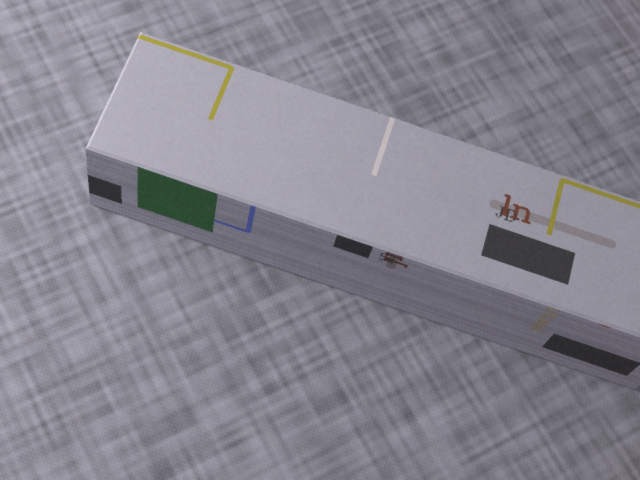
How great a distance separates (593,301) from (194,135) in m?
0.13

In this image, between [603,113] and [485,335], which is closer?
[485,335]

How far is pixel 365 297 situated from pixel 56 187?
0.348ft

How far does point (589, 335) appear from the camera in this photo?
0.35 metres

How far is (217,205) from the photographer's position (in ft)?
1.15

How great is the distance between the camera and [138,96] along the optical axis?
35.4cm

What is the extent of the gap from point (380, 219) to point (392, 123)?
34 millimetres

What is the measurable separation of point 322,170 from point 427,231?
0.04 m

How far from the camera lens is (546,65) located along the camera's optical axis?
42.7 cm

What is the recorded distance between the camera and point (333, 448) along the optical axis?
354 mm

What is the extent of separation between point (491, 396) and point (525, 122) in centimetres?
10.4

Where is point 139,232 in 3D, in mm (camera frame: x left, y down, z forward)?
(58, -2, 376)

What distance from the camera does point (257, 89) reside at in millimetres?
361

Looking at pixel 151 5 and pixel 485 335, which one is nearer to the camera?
pixel 485 335

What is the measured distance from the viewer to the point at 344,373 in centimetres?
36.5

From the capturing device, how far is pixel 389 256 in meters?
0.35

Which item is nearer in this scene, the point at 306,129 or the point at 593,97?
the point at 306,129

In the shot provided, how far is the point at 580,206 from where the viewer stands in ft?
1.18

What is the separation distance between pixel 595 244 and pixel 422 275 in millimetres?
54

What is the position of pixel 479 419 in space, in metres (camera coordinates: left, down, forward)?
(-0.050, 0.056, 0.365)

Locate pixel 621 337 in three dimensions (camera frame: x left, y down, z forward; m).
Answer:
(-0.089, 0.029, 0.347)
